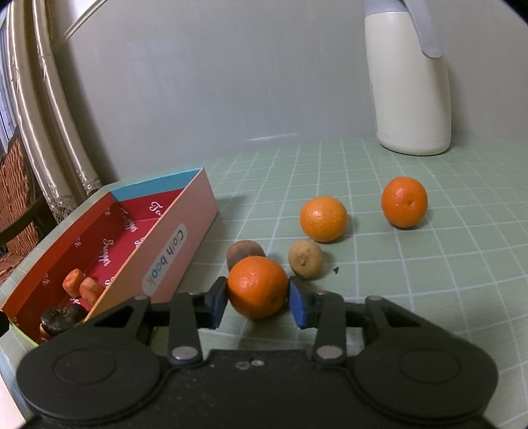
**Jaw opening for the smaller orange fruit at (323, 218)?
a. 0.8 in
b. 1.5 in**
b.

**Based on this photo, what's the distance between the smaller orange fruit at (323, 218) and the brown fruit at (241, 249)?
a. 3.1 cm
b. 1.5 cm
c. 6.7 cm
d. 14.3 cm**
c.

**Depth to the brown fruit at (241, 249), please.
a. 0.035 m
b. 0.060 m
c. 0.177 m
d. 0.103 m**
c.

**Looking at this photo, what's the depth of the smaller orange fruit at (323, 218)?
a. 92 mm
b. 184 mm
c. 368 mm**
b.

